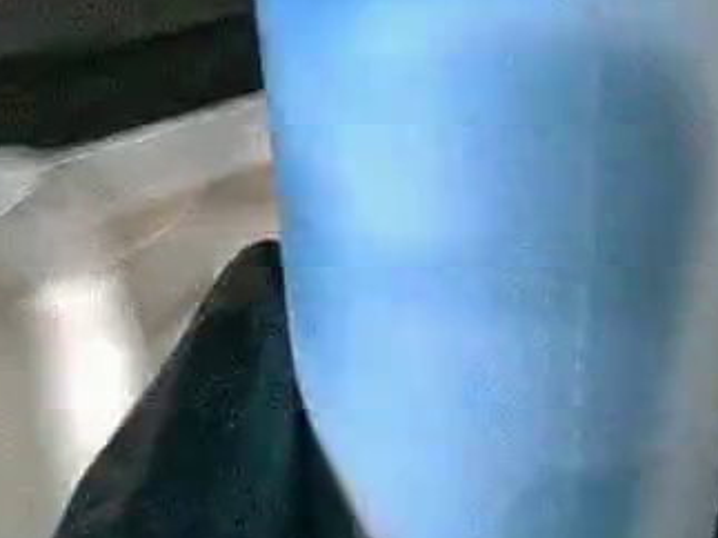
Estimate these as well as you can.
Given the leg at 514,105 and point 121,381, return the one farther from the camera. point 121,381
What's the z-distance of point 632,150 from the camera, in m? 0.060 m
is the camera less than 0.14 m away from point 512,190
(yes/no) yes
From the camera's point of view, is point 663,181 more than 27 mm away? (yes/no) yes
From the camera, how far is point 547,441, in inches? 2.8 in
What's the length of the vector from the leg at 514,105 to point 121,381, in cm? 22.6 cm
